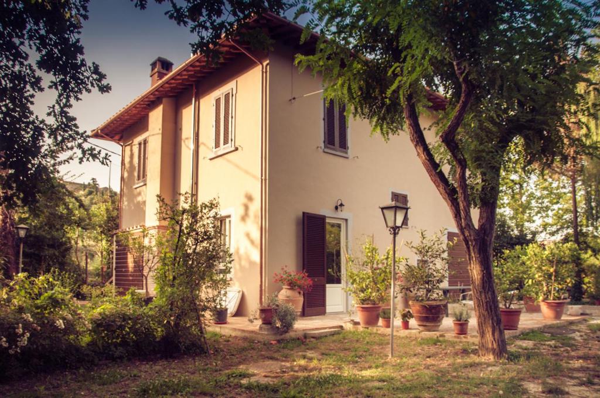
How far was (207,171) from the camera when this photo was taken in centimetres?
1138

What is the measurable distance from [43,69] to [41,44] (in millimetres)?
306

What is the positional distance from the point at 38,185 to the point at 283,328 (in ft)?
13.1

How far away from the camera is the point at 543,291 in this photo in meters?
9.41

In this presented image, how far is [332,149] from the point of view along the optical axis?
35.9 ft

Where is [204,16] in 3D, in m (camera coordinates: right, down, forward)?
(-1.01, -1.94, 5.08)

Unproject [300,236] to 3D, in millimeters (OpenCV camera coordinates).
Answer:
(6, 773, 9977)

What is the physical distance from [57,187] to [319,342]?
14.6 feet

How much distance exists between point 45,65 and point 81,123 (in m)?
0.79

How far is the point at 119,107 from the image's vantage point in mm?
14344

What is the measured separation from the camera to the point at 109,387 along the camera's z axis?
467 centimetres

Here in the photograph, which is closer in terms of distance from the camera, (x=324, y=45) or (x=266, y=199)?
(x=324, y=45)

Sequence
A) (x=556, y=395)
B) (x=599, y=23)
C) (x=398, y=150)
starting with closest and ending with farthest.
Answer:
(x=556, y=395) < (x=599, y=23) < (x=398, y=150)

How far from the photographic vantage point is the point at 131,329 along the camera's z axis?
6.07m

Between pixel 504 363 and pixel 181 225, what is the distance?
4342mm

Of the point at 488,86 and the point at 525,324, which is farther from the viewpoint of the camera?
the point at 525,324

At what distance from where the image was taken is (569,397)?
4344 millimetres

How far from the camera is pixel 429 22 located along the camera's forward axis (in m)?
5.12

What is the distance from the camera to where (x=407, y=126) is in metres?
6.43

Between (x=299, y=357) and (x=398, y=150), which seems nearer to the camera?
(x=299, y=357)

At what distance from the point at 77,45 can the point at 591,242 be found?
1568cm

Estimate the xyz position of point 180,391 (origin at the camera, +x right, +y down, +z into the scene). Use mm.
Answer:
(-1119, 1806, 4508)

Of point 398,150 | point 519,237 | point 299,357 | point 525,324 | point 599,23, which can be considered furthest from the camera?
point 519,237
